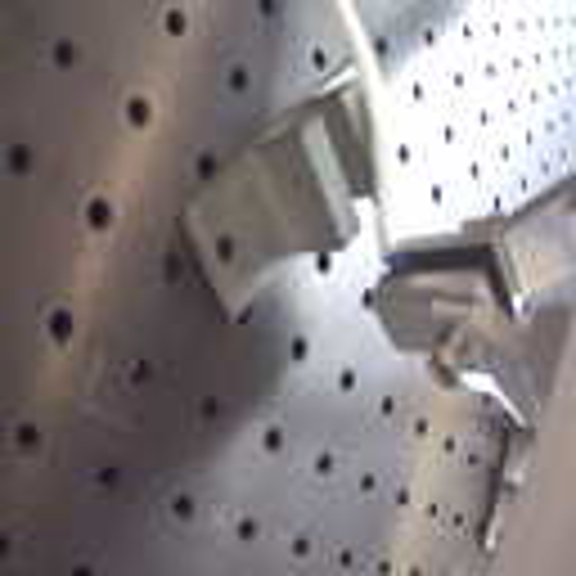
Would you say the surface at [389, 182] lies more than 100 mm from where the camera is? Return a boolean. true
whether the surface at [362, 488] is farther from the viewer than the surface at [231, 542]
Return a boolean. true
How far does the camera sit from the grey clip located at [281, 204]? roughly 143 mm
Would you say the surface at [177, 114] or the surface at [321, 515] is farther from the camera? the surface at [321, 515]
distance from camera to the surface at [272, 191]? roughly 143 mm
